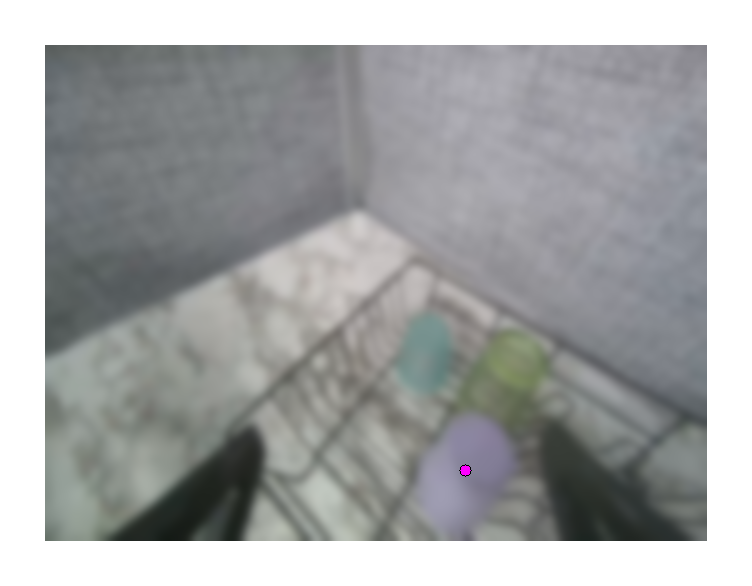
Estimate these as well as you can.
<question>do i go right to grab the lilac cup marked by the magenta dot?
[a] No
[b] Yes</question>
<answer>[b] Yes</answer>
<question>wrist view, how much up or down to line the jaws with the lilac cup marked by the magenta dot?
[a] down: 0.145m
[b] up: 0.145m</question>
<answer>[a] down: 0.145m</answer>
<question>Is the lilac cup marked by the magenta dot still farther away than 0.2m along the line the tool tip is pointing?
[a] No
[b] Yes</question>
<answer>[a] No</answer>
